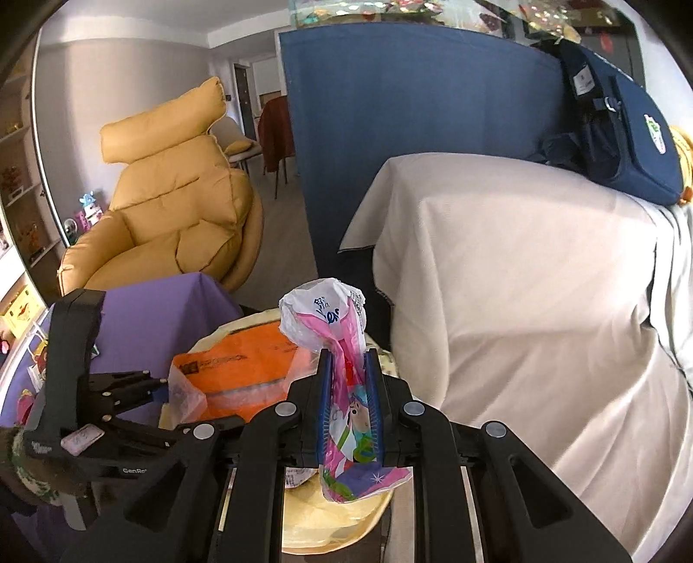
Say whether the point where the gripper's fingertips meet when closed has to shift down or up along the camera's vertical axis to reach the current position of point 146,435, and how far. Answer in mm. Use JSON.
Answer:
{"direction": "down", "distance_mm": 48}

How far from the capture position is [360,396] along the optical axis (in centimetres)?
11.5

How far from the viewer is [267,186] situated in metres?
2.62

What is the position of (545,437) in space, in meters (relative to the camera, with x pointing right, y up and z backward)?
(0.225, -0.165, -0.207)

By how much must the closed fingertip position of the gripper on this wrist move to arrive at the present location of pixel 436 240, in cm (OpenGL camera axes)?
(8.6, 8.6, -11.7)

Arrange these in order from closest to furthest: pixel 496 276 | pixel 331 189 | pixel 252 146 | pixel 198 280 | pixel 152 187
pixel 496 276, pixel 198 280, pixel 331 189, pixel 152 187, pixel 252 146

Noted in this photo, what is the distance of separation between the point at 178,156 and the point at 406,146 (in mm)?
969

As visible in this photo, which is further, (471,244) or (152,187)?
(152,187)

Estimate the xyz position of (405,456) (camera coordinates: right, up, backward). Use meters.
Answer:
(0.017, -0.048, -0.066)

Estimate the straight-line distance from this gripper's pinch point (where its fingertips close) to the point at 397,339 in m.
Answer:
0.18

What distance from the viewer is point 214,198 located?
1.983 feet

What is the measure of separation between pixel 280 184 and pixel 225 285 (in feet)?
7.59

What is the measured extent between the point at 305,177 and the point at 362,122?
149mm

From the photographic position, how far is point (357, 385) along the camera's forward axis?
0.12 meters

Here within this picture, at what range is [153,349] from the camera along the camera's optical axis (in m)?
0.30

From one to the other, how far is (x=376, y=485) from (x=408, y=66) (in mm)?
529

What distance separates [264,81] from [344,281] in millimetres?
5352

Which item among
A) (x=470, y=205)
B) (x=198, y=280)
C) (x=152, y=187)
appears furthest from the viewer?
(x=152, y=187)

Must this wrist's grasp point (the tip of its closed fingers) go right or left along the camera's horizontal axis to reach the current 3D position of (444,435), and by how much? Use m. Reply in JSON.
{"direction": "right", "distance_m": 0.027}

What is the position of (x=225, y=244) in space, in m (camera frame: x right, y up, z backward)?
(-0.291, 0.113, -0.591)

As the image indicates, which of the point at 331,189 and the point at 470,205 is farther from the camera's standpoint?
the point at 331,189

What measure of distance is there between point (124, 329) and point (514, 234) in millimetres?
569

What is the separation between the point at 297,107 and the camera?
381 millimetres

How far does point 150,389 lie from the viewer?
171 mm

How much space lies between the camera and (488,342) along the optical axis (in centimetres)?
33.1

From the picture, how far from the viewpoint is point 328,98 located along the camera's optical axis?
1.218ft

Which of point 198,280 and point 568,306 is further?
point 198,280
